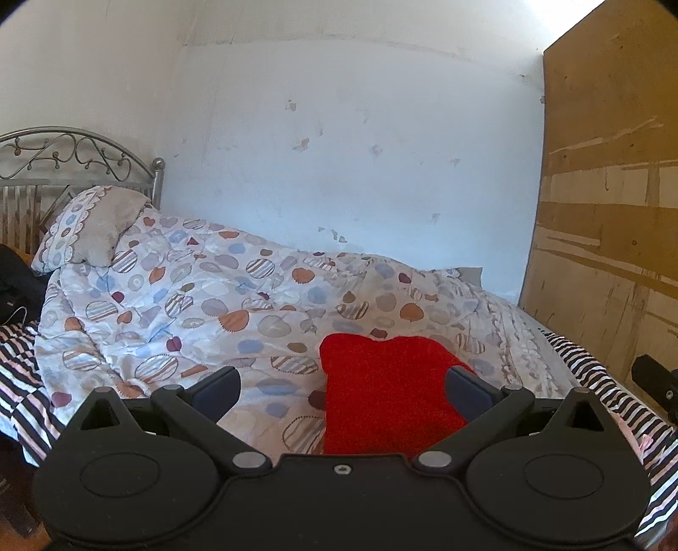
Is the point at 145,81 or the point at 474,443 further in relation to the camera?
the point at 145,81

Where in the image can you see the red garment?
[388, 389]

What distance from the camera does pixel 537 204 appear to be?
4.976 ft

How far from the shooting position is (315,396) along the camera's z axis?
1.445 ft

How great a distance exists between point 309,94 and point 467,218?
1.101m

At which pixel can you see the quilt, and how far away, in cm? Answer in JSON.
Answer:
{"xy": [203, 313], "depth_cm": 59.5}

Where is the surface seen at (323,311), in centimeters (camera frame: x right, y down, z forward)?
(-4.7, 4.4, 74.0)

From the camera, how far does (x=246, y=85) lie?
150.3 cm

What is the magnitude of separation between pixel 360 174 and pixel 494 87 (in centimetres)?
97.5

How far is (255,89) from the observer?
4.943 ft

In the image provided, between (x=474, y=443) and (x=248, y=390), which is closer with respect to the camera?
(x=474, y=443)

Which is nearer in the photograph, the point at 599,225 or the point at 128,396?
the point at 128,396

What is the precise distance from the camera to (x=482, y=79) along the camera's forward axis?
1.382 metres

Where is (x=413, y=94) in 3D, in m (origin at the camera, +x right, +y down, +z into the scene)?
(0.378, -1.076, 1.454)

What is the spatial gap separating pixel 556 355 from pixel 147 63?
7.641 feet

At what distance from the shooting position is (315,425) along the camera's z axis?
0.394 metres

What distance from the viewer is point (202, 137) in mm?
1595

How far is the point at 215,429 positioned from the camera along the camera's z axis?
0.071 metres

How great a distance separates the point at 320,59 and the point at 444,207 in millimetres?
1104
